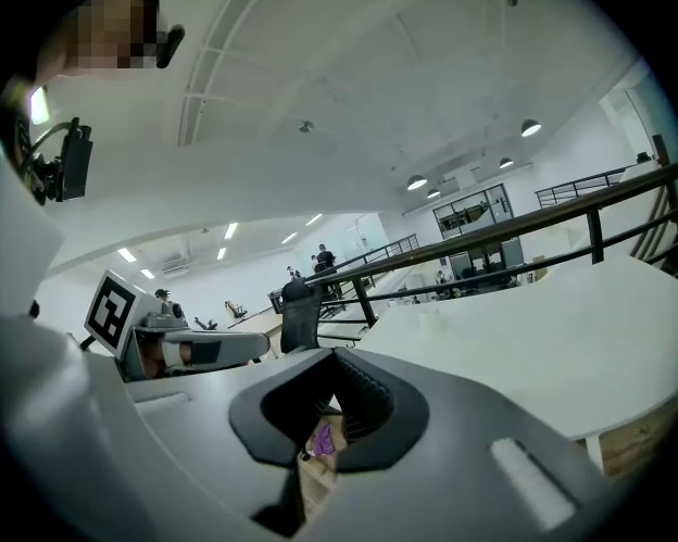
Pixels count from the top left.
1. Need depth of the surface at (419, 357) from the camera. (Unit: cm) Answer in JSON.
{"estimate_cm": 42.6}
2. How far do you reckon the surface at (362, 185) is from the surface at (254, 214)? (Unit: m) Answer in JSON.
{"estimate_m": 3.010}
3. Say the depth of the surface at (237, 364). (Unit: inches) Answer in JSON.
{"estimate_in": 4.8}
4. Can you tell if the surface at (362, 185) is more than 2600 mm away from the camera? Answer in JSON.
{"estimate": true}
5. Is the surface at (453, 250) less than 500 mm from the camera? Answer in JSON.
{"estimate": false}
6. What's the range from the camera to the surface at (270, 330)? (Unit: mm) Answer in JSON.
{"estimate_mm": 1345}
